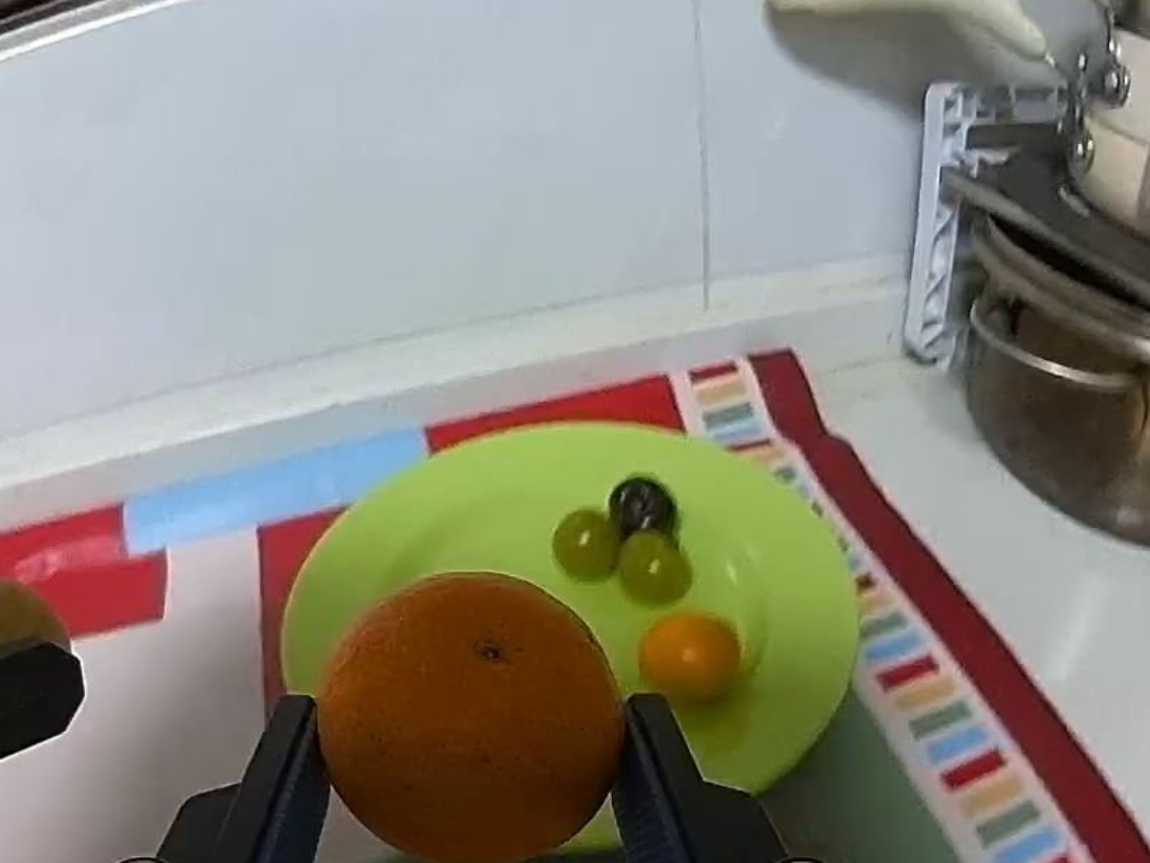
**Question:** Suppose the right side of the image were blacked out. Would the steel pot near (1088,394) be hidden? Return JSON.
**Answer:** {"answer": "yes"}

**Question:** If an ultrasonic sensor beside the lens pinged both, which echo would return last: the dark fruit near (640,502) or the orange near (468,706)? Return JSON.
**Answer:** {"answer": "the dark fruit"}

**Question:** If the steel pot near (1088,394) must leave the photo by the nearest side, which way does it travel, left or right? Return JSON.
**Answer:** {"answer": "right"}

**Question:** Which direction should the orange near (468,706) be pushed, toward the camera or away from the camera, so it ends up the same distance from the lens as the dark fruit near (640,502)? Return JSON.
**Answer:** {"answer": "away from the camera"}

